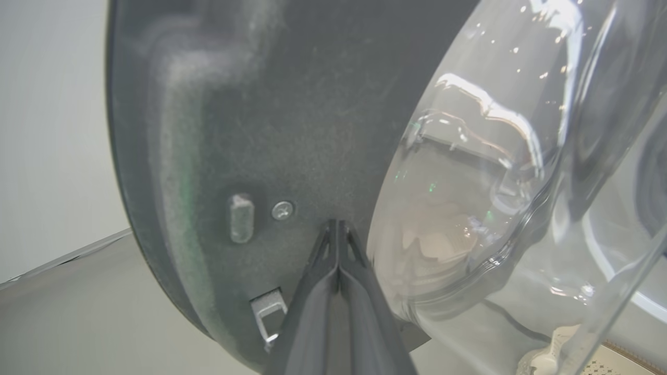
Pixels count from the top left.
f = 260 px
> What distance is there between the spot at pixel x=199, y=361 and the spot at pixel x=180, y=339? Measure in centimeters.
6.0cm
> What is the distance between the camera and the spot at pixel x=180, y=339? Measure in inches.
17.2in
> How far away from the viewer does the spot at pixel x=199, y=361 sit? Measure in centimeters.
40.7cm
